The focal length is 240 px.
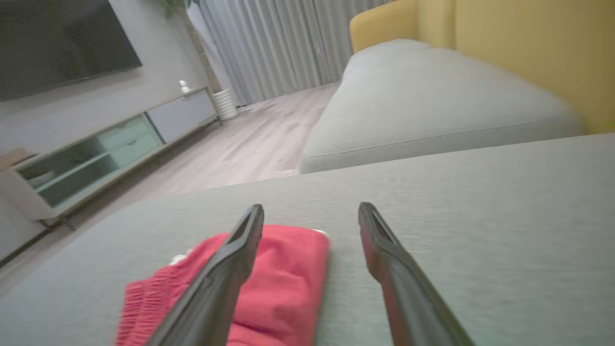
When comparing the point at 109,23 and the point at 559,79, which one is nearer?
the point at 559,79

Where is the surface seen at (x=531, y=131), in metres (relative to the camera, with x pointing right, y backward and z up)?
(0.385, -0.393, 0.105)

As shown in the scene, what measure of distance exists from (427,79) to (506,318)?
69.3 centimetres

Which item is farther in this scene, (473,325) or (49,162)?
(49,162)

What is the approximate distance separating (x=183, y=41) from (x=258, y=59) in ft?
3.375

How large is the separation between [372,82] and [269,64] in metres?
3.150

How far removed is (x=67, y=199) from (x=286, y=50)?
301.5 centimetres

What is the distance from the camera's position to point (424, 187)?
0.254m

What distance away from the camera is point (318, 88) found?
3241 mm

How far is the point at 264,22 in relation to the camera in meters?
3.180

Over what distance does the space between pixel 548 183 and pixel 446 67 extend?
25.87 inches

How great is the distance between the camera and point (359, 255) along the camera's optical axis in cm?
19.8

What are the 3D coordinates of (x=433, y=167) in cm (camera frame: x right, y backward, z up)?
(15.3, -28.8, 3.0)

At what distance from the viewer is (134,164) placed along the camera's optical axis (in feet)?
6.289

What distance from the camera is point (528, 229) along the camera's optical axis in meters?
0.174

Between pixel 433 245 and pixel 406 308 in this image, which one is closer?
pixel 406 308

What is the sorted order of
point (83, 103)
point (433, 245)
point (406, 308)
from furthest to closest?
point (83, 103)
point (433, 245)
point (406, 308)

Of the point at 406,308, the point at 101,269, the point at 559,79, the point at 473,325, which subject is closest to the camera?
the point at 406,308

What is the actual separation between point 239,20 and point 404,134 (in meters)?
3.769

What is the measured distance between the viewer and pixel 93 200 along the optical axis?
1.967 meters

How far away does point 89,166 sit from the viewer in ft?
5.503

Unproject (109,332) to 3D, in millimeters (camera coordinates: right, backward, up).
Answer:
(-186, -213, -132)

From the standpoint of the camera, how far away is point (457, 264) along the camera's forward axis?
167mm
